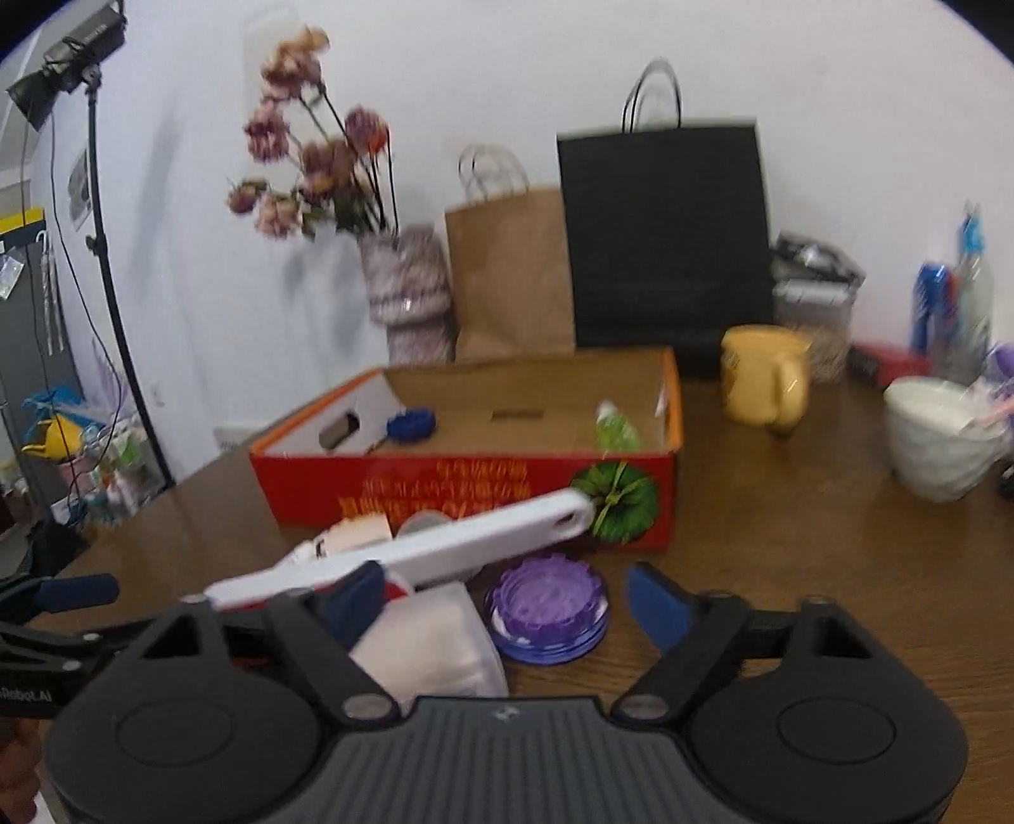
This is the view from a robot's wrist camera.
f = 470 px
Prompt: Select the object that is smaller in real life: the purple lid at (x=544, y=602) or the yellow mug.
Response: purple lid

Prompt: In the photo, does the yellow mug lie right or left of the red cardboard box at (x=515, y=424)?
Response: right

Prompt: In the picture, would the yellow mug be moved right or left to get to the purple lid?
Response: left

